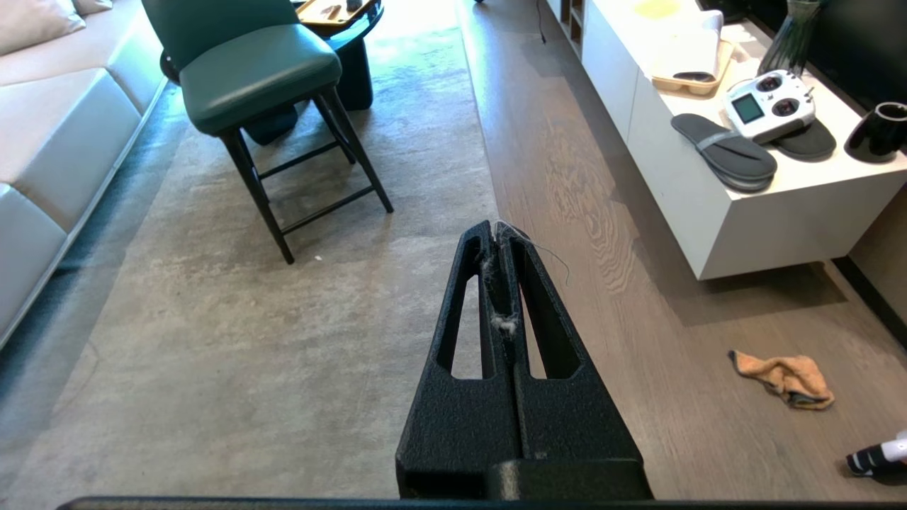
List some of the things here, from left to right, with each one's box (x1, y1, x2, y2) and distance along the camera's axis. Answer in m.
1. white sofa: [0, 0, 164, 346], 1.811 m
2. gray rug: [0, 8, 496, 510], 1.465 m
3. green chair: [142, 0, 393, 264], 1.254 m
4. black side table: [160, 0, 384, 145], 2.064 m
5. white cabinet: [581, 0, 639, 142], 1.590 m
6. white cabinet: [626, 72, 731, 277], 1.136 m
7. beige tray: [652, 40, 735, 96], 1.229 m
8. black slipper: [671, 114, 777, 193], 0.967 m
9. white remote controller: [723, 70, 816, 144], 1.015 m
10. orange cloth: [728, 351, 835, 410], 1.048 m
11. glass vase: [758, 0, 824, 76], 1.102 m
12. black slipper: [772, 119, 837, 162], 0.992 m
13. black mug: [845, 102, 907, 163], 0.930 m

